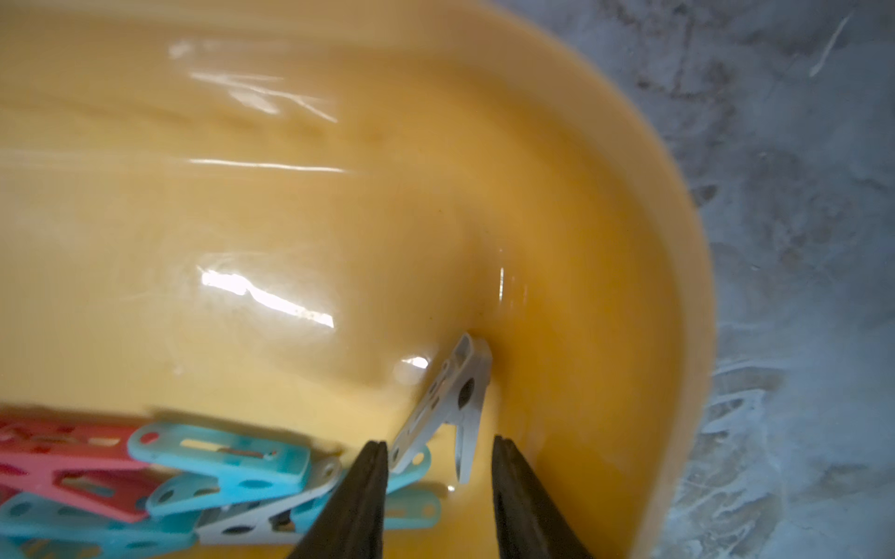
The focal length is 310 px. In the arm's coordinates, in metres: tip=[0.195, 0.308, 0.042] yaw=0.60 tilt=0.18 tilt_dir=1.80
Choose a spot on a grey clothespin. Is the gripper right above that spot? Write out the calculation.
Grey clothespin: at (452, 402)
Where the gripper would land: (440, 423)
Offset right in the picture ≈ 0.004 m
Offset up in the picture ≈ 0.007 m
Picture right, in the arm's axes = (cos(yaw), sin(yaw)) = (cos(0.60), sin(0.60)) = (0.825, 0.565)
Picture up, in the arm's axes = (-sin(yaw), cos(yaw)) = (-0.565, 0.825)
Move = offset right * picture right + offset up * picture up = 0.004 * (0.825, 0.565) + 0.007 * (-0.565, 0.825) = (-0.001, 0.008) m
New position = tip + move = (0.195, 0.308) + (-0.001, 0.008) = (0.194, 0.316) m
Distance to move = sqrt((-0.001)^2 + 0.008^2) = 0.008 m
Lined up (within 0.02 m)? 0.008 < 0.02, so yes
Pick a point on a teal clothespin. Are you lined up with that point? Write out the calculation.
Teal clothespin: at (240, 468)
Where the gripper would land: (440, 423)
Offset right in the picture ≈ -0.069 m
Offset up in the picture ≈ -0.014 m
Picture right, in the arm's axes = (cos(yaw), sin(yaw)) = (cos(0.60), sin(0.60)) = (0.825, 0.565)
Picture up, in the arm's axes = (-sin(yaw), cos(yaw)) = (-0.565, 0.825)
Move = offset right * picture right + offset up * picture up = -0.069 * (0.825, 0.565) + (-0.014) * (-0.565, 0.825) = (-0.049, -0.051) m
New position = tip + move = (0.195, 0.308) + (-0.049, -0.051) = (0.146, 0.257) m
Distance to move = sqrt((-0.049)^2 + (-0.051)^2) = 0.071 m
Lined up (within 0.02 m)? 0.071 >= 0.02, so no
